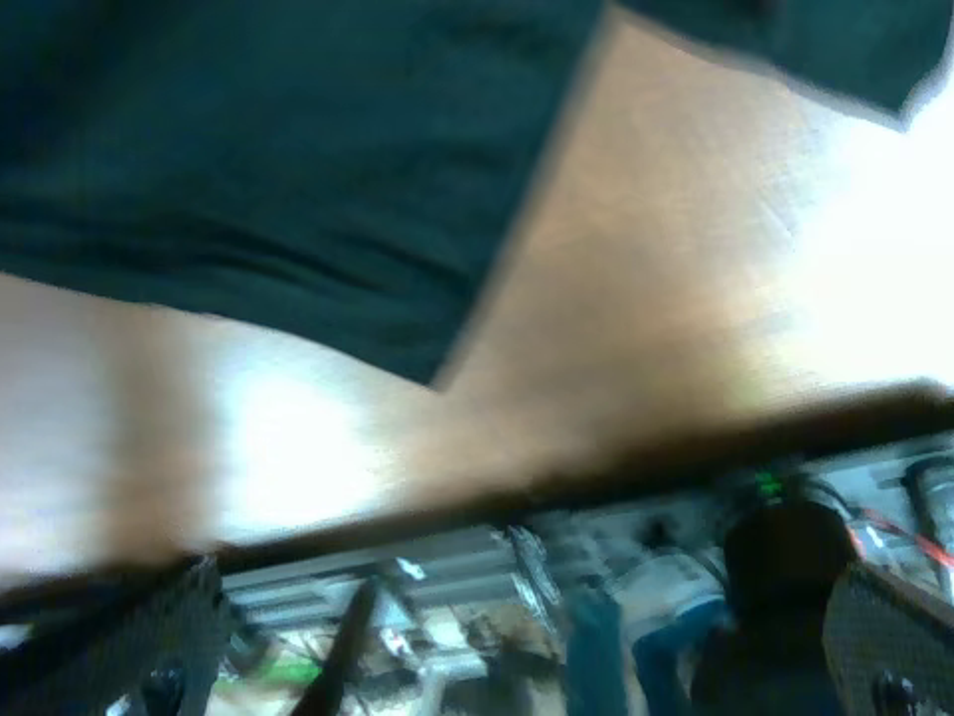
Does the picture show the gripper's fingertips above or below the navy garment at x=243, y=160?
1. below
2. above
1
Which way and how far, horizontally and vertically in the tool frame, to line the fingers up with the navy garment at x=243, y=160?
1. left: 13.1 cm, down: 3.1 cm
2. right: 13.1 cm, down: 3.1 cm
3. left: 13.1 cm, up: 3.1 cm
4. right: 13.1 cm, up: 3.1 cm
3
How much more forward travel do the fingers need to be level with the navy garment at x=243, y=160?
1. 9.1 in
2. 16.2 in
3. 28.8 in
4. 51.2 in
1
